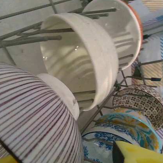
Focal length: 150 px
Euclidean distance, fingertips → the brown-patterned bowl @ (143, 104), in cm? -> The fingertips are 25.7 cm from the brown-patterned bowl @ (143, 104).
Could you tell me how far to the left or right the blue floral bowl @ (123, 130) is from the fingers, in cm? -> 6.7 cm to the right to line up with the blue floral bowl @ (123, 130).
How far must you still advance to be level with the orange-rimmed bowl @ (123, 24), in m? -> 0.205 m ahead.
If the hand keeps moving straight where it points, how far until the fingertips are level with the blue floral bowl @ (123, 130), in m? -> Still 0.134 m.
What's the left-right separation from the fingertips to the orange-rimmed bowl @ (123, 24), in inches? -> Close to 2.6 in to the right.
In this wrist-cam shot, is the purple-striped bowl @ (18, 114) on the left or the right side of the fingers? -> The purple-striped bowl @ (18, 114)? left.
